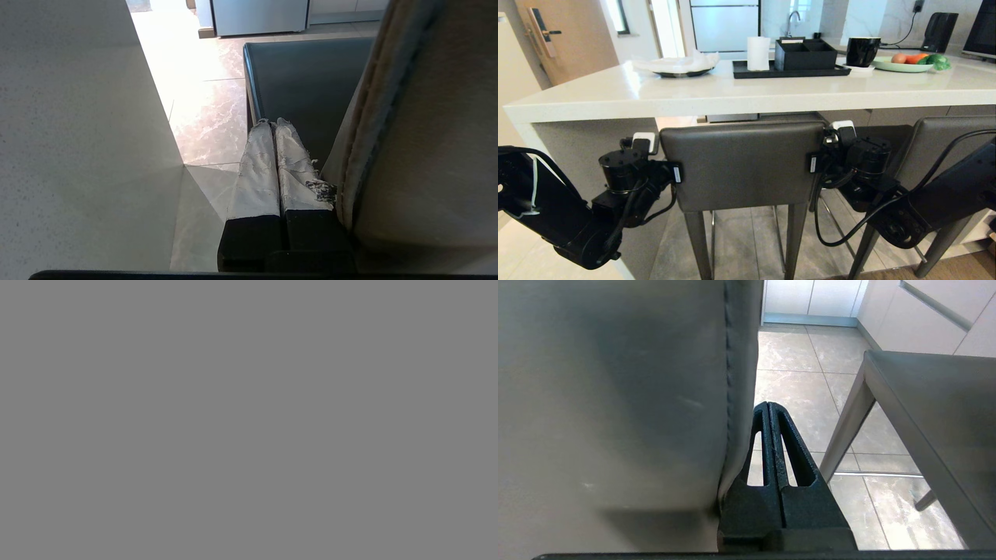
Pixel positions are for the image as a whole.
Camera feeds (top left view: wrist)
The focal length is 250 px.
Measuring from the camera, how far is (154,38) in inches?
73.55

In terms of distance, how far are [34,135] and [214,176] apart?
2.263 feet

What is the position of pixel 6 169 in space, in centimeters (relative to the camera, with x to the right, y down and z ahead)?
(-26.2, 3.1, 27.0)

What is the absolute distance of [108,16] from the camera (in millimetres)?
519

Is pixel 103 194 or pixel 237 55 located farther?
pixel 237 55

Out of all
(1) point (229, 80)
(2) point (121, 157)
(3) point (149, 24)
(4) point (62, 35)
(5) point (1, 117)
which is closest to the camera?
(5) point (1, 117)

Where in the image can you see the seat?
(304, 86)

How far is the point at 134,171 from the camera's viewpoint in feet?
1.887

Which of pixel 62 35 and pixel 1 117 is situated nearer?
pixel 1 117

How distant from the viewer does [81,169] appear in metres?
0.392

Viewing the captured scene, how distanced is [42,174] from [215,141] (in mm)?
795

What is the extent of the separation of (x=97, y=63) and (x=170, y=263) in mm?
583

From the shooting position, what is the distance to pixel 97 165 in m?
0.435

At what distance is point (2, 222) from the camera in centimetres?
26.1

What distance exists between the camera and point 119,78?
21.57 inches

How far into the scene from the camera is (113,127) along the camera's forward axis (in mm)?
500

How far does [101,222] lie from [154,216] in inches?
9.64

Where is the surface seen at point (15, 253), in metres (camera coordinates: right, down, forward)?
(-0.253, 0.122, 0.271)
